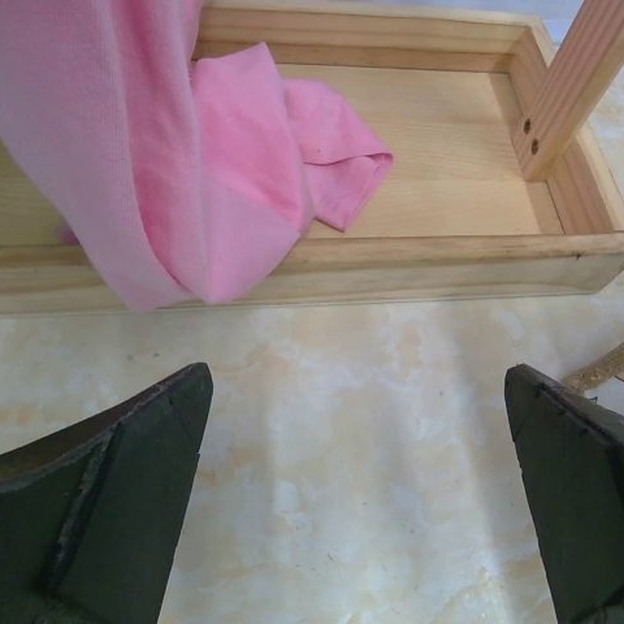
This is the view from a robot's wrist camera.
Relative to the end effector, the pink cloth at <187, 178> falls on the left.
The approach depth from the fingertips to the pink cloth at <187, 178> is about 2.0 in.
